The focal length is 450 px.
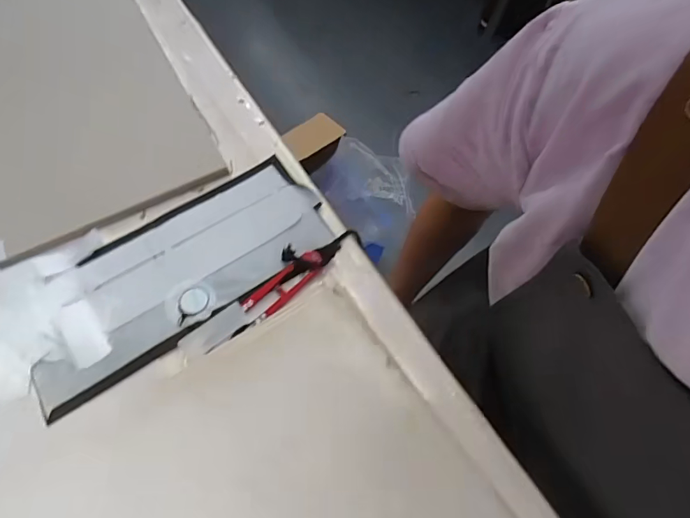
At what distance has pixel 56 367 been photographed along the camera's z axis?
310mm

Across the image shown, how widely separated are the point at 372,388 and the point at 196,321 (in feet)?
0.450

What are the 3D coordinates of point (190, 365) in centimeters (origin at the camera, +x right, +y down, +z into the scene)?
(-10.3, 7.2, 30.2)

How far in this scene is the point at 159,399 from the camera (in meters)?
0.292

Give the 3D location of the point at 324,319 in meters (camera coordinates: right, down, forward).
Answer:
(-0.013, 0.041, 0.300)

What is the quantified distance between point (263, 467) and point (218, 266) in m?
0.152

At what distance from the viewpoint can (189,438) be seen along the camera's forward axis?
0.277 meters

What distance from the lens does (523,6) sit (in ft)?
3.792

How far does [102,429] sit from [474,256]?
44.4 cm

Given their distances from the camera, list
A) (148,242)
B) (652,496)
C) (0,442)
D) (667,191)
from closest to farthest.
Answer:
1. (667,191)
2. (652,496)
3. (0,442)
4. (148,242)

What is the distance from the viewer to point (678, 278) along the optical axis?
0.190 m

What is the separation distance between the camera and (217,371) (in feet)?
0.965

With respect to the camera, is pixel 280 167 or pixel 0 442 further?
pixel 280 167

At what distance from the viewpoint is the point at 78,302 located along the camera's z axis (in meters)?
0.331

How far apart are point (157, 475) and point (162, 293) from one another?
12.6cm

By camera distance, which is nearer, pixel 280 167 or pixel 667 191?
pixel 667 191

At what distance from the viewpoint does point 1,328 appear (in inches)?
12.47

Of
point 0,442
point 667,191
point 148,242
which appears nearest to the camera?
point 667,191

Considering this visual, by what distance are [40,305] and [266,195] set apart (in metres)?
0.184

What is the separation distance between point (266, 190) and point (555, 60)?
0.760ft

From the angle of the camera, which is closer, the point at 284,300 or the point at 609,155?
the point at 609,155

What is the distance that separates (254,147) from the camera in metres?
0.403

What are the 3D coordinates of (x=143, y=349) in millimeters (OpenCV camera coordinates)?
(-141, 63, 315)
